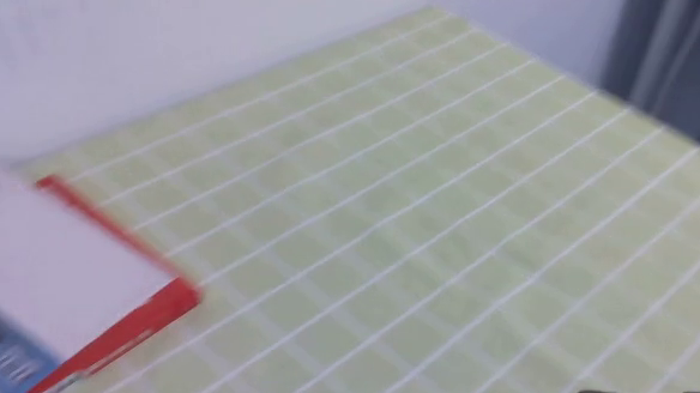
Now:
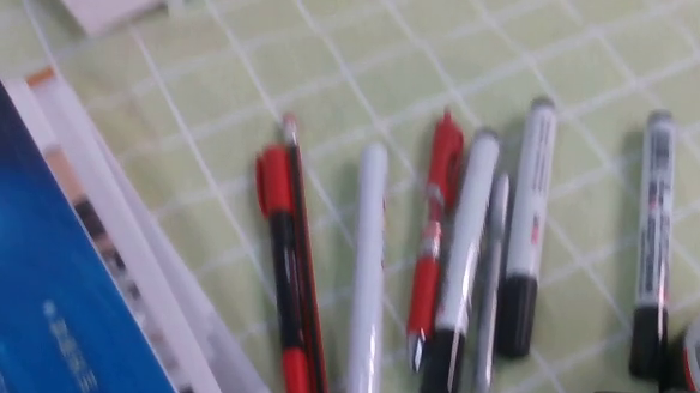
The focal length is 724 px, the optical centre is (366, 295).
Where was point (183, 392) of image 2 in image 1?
out of view
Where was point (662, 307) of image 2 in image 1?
out of view
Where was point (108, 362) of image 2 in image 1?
out of view
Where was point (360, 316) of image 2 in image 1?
out of view
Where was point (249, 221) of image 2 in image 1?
out of view
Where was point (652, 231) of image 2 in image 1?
out of view
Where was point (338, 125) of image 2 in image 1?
out of view
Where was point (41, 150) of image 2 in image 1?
out of view
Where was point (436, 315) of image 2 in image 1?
out of view
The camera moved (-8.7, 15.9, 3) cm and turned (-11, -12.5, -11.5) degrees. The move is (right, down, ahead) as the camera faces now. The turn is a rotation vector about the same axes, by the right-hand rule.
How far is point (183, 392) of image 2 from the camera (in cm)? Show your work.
Same point in image 1: out of view, so can't triangulate
Estimated depth: about 28.0 cm
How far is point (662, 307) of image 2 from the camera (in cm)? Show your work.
Same point in image 1: out of view, so can't triangulate
Estimated depth: about 32.9 cm
